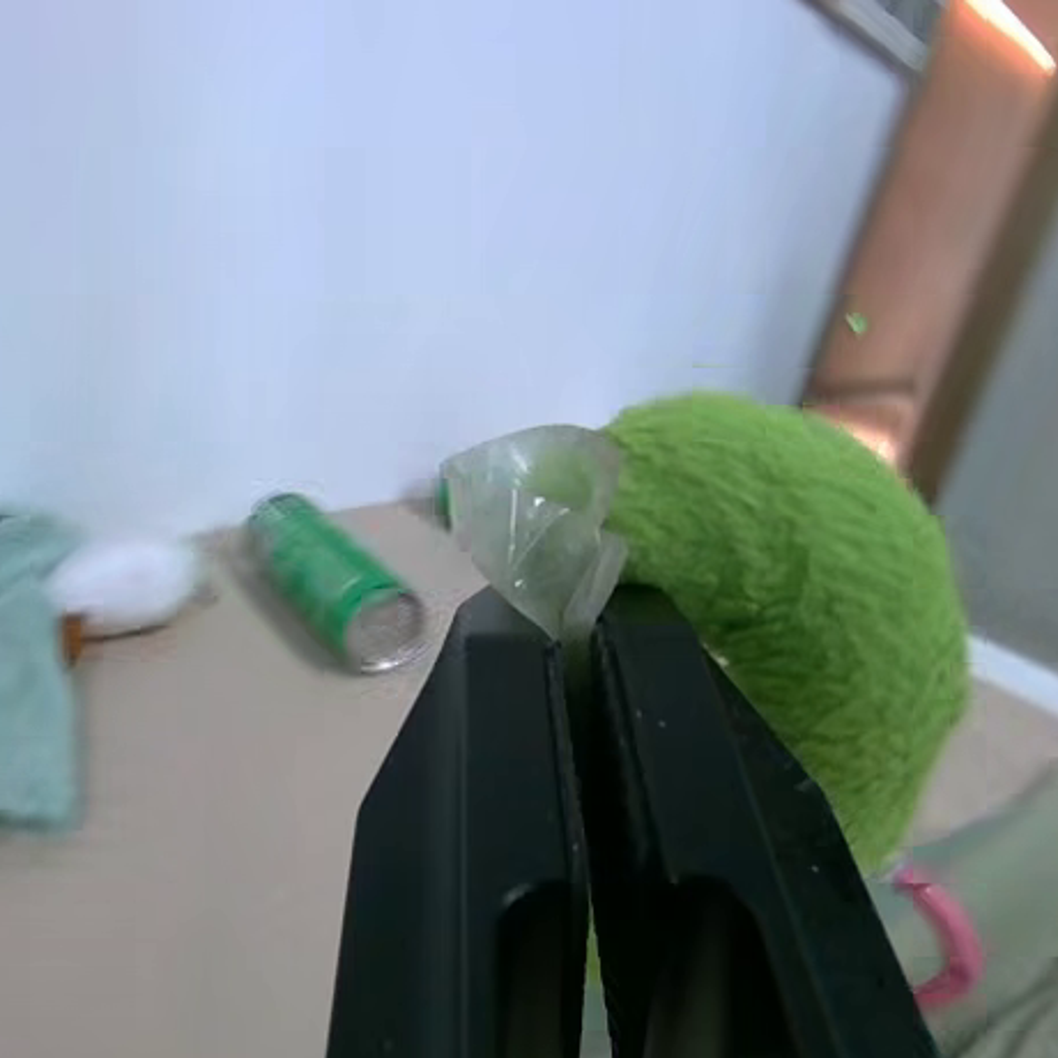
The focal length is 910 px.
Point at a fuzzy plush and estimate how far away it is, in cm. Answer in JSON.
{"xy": [790, 546], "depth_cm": 9.1}
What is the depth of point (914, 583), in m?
0.09
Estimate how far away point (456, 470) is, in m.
0.10
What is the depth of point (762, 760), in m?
0.07
